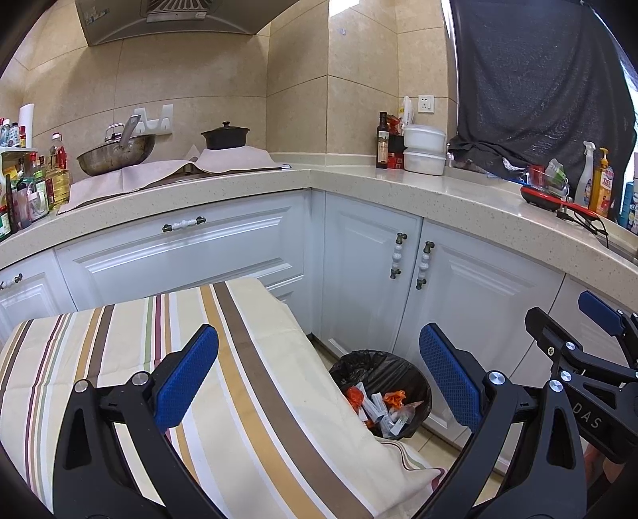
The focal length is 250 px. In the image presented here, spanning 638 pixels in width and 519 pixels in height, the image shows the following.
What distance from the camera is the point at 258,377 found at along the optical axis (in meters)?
0.308

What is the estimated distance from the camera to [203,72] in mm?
827

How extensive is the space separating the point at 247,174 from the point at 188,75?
30.31 inches

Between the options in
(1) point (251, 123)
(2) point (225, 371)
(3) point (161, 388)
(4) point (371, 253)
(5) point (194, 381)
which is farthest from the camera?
(1) point (251, 123)

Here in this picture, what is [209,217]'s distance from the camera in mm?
610

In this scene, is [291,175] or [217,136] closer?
[291,175]

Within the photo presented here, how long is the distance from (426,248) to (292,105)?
2.816 feet

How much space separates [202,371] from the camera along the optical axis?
0.302 feet

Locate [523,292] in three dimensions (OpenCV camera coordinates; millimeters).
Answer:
(399, 65, 358)

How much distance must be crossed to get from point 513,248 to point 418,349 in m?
0.394

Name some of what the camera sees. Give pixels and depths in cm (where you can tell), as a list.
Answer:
- striped tablecloth [132, 347]: 31.9 cm
- black liner [382, 371]: 62.0 cm
- wok [116, 153]
- L-shaped counter [438, 196]: 44.2 cm
- black pot [225, 135]: 77.3 cm

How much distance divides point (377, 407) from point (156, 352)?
1.703 feet

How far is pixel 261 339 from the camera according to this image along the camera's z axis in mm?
380

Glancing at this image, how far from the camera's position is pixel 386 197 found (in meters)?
0.549

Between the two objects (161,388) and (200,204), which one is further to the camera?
(200,204)

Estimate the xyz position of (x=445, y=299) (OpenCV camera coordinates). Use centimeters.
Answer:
(29.1, 9.5, 51.8)

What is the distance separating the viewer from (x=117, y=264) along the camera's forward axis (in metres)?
0.478

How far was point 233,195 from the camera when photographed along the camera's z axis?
0.618m
